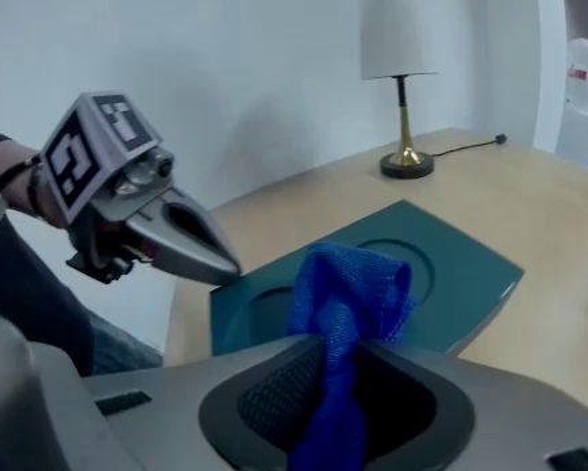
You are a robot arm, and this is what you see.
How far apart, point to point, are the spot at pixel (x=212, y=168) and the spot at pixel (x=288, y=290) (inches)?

19.5 in.

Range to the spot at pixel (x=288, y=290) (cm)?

17.2 cm.

